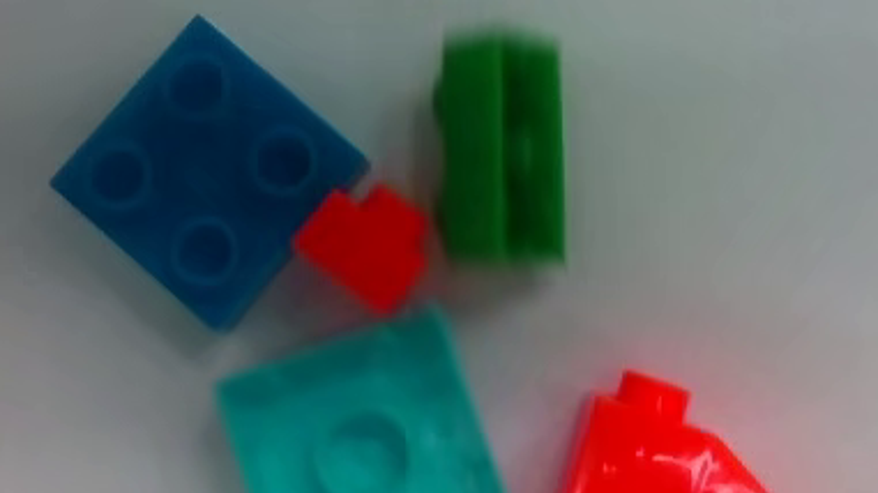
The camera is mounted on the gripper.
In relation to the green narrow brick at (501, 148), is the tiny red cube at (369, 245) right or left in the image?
left
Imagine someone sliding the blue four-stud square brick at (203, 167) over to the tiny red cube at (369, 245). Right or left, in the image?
right
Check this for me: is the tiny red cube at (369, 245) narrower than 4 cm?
yes
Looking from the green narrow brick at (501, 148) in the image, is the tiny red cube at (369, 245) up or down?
down
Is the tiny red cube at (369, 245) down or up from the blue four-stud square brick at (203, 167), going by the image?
down
